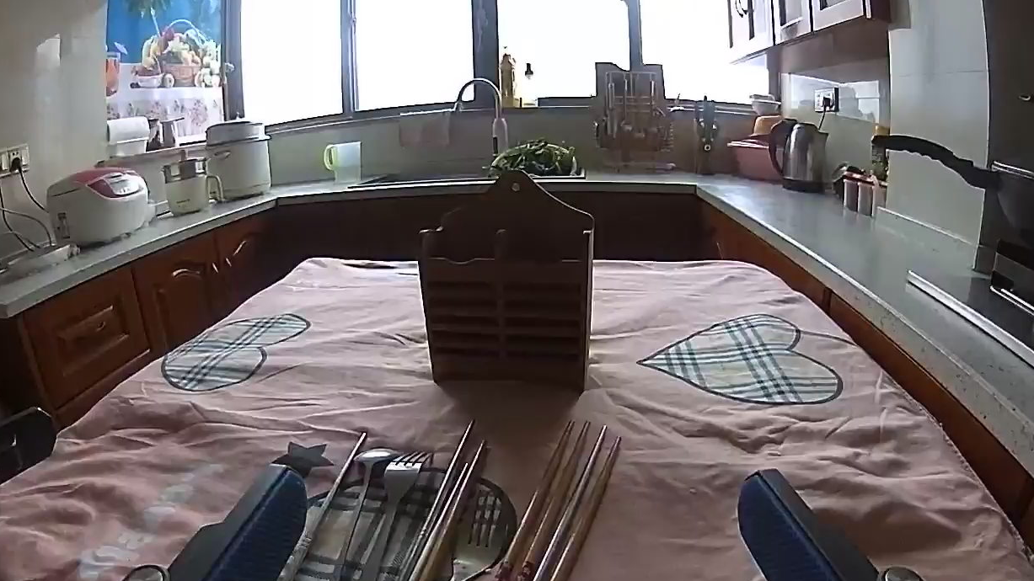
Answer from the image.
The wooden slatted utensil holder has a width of fifteen centimetres.
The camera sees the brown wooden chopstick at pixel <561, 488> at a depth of thirty-two centimetres.
